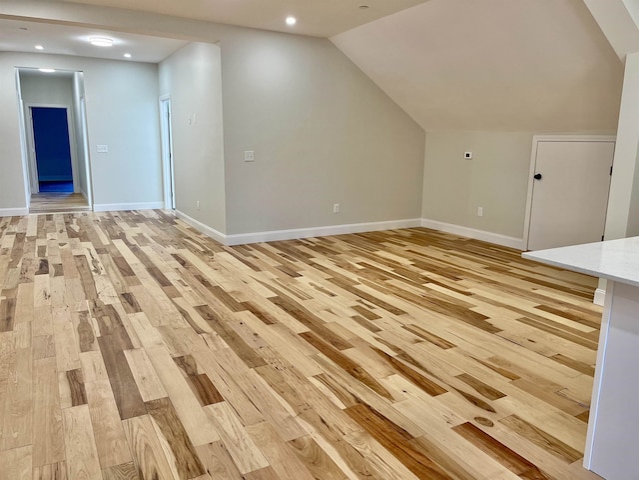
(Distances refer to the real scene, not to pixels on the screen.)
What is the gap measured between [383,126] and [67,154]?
10.9 m

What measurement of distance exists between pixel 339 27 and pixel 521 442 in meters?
4.70

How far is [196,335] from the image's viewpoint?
10.3 feet

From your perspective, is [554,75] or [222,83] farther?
[222,83]

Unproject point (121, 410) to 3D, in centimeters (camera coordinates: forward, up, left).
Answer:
(225, -82, 95)

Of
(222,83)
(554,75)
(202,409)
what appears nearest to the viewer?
(202,409)

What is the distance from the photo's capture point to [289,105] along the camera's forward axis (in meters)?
5.86

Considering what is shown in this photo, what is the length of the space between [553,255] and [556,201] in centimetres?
391

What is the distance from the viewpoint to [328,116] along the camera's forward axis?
20.2 feet

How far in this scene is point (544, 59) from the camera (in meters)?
4.30

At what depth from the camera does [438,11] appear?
444 centimetres

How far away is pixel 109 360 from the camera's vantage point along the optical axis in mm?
2762

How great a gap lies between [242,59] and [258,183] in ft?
4.78

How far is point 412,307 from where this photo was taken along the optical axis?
371 centimetres

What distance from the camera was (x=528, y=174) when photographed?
5.52 m

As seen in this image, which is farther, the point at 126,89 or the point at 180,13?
the point at 126,89

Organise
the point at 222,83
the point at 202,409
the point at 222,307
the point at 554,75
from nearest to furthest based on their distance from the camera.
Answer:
the point at 202,409, the point at 222,307, the point at 554,75, the point at 222,83

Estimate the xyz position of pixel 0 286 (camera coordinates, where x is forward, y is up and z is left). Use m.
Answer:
(4.05, -0.40, 2.76)

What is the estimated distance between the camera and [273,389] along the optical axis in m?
2.47

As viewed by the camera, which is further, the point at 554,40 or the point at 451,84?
the point at 451,84

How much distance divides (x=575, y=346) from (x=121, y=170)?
7.73 meters

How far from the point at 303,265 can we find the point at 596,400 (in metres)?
3.34

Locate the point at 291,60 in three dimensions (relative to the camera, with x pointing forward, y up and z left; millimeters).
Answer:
(5762, 2208, 351)
